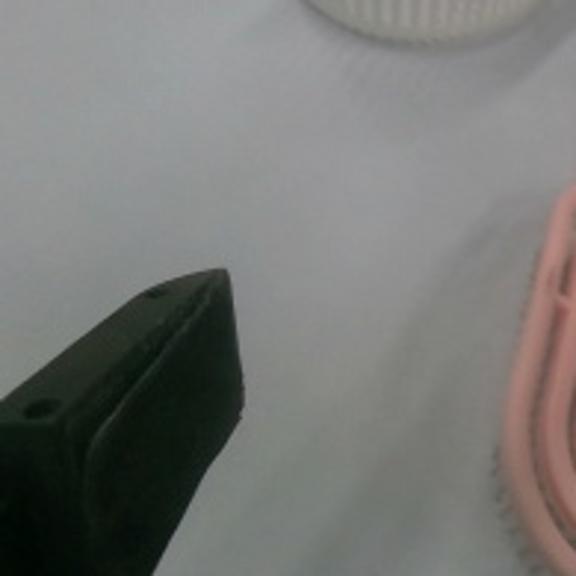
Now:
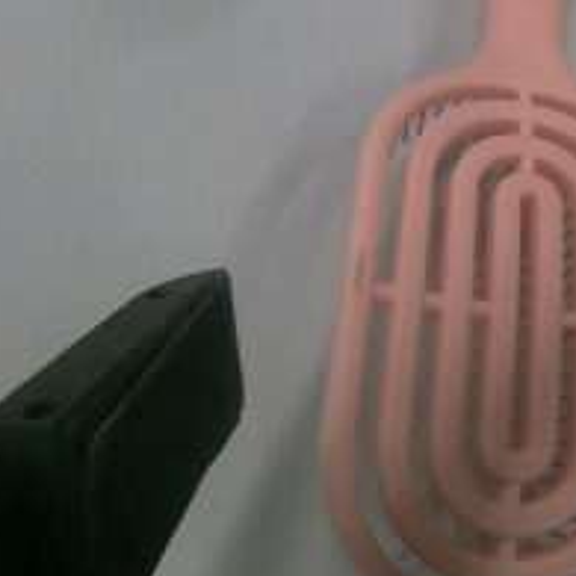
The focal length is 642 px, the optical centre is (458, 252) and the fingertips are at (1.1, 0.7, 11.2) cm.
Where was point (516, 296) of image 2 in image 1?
out of view
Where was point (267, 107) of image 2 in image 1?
[462, 197]
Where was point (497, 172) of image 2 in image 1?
out of view
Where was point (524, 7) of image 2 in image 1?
out of view
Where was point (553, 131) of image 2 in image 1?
out of view
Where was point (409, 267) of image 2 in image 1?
out of view
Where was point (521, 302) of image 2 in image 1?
out of view
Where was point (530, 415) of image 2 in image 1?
out of view
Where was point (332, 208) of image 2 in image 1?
[501, 274]
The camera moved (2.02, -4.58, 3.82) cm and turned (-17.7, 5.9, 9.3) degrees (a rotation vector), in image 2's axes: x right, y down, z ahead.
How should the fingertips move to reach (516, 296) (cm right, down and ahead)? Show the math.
Match in image 1: out of view, so can't triangulate
Depth by eye ≈ 12.6 cm
Right of the camera = (x - centre x) × depth / focal length = (516 - 458) × 12.6 / 642 = 1.1 cm
Down from the camera = (y - centre y) × depth / focal length = (296 - 252) × 12.6 / 642 = 0.9 cm
Offset = (right, down, depth) - fingertips = (1.1, 0.9, 12.6) - (1.1, 0.7, 11.2) = (0.0, 0.2, 1.4) cm
Is that point where the fingertips would close? maybe
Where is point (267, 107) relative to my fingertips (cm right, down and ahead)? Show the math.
Match in image 1: (462, 197)
Lens distortion: small
With the camera's turn undone = (462, 197) rotated by (17.7, -5.9, -9.3) degrees = (366, -10)
Disparity in y = -10 - 107 = -117 px
Pixels from centre = -10 - 252 = -262 px
Depth = (focal length × move down - pixels from centre × move ahead) / disparity = (642 × (-4.58) - (-262) × 3.82) / (-117) = (-2940.36 - (-1000.84)) / (-117) = -1939.52 / (-117) = 16.6 cm
Right of the camera = (x - centre x) × depth / focal length = (267 - 458) × 16.6 / 642 = -4.9 cm
Down from the camera = (y - centre y) × depth / focal length = (107 - 252) × 16.6 / 642 = -3.7 cm
Offset = (right, down, depth) - fingertips = (-4.9, -3.7, 16.6) - (1.1, 0.7, 11.2) = (-6.0, -4.4, 5.4) cm
Is that point where the fingertips would close? no
